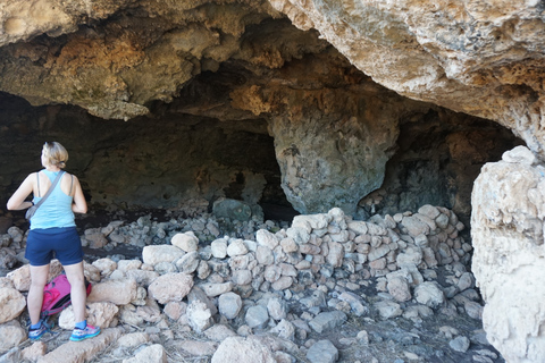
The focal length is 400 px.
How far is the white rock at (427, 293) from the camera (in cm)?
341.6
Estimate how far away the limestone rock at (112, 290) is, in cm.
254.3
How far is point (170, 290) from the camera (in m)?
2.746
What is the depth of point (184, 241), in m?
3.219
